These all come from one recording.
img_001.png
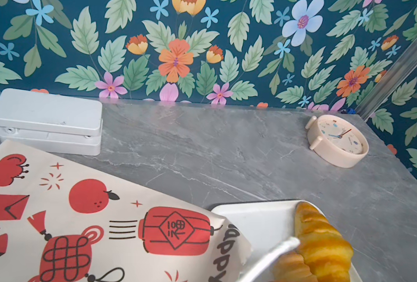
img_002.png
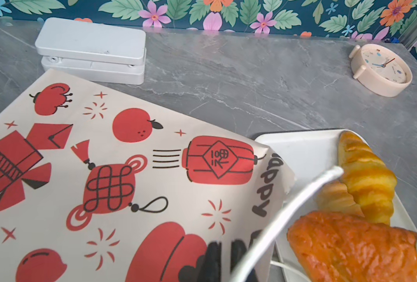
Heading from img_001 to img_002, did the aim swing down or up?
Down.
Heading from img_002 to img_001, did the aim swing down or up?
Up.
